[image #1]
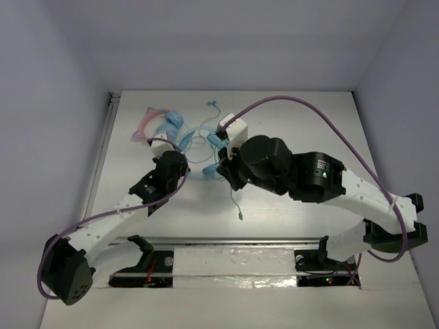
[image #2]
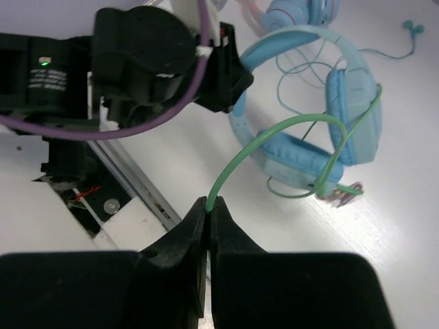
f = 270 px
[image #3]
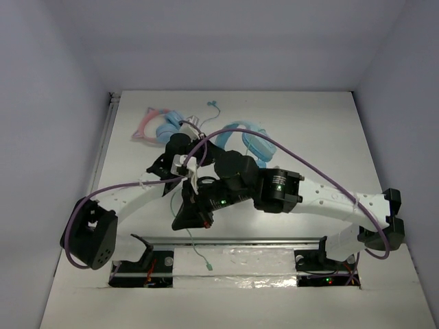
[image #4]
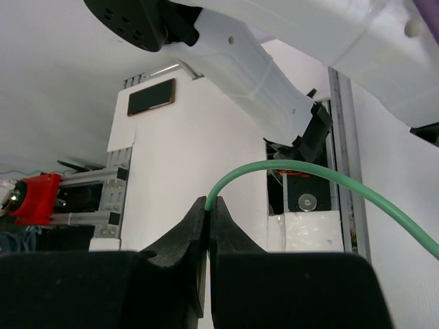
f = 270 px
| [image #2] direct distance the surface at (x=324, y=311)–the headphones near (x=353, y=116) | 0.327 meters. |
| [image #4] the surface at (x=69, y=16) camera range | 0.622 meters. |
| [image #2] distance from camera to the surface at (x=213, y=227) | 0.096 meters. |
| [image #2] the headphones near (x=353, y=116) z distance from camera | 0.313 meters. |
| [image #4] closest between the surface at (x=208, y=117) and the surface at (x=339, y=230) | The surface at (x=339, y=230). |
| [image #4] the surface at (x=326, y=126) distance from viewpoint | 0.363 meters. |
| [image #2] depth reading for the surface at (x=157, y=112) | 0.251 meters. |
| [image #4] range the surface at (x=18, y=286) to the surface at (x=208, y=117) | 0.605 meters. |
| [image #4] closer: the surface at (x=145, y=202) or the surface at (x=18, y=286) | The surface at (x=18, y=286). |
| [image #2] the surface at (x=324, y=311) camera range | 0.029 meters. |
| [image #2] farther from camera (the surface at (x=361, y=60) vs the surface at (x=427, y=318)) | The surface at (x=427, y=318). |
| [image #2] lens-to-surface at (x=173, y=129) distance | 0.545 meters. |
